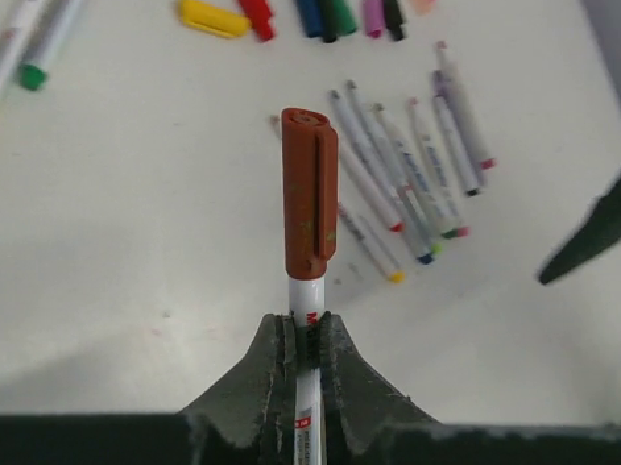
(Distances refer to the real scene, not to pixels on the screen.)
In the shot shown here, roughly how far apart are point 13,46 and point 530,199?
0.41m

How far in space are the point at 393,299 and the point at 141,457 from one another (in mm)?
319

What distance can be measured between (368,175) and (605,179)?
1.157ft

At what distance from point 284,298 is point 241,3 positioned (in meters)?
0.18

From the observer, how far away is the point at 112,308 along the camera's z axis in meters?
0.24

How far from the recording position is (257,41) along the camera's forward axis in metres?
0.33

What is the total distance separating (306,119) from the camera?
124 millimetres

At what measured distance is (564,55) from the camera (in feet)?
1.88

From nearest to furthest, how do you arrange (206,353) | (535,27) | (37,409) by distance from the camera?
(37,409), (206,353), (535,27)

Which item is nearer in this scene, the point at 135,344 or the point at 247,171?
the point at 135,344

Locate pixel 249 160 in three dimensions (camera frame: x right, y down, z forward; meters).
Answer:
(-0.035, -0.042, 0.305)

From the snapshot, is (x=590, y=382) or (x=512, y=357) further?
(x=590, y=382)

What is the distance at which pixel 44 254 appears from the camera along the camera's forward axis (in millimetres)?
230

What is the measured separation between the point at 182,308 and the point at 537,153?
0.38m

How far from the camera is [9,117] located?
23.7 centimetres

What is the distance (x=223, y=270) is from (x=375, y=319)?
4.25 inches

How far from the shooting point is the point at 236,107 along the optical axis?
12.17 inches

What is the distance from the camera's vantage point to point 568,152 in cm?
52.7

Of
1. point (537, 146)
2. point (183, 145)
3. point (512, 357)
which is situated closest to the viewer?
point (183, 145)

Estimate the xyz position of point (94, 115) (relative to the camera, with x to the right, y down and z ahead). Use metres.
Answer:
(-0.107, -0.058, 0.259)

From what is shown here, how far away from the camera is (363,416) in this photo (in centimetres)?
7.6

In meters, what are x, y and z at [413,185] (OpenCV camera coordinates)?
(0.074, -0.034, 0.375)

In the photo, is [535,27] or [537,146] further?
[535,27]
